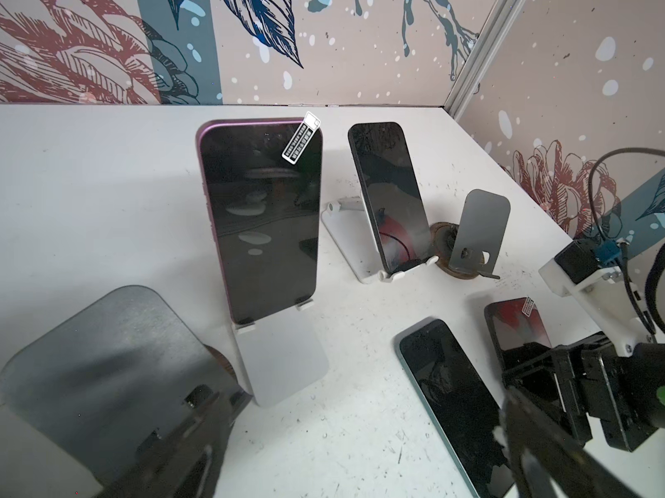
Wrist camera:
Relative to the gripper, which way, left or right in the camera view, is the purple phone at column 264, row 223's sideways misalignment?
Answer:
Left
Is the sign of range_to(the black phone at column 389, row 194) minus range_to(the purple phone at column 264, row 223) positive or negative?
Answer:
Positive
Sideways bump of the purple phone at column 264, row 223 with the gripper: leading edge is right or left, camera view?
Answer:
Left
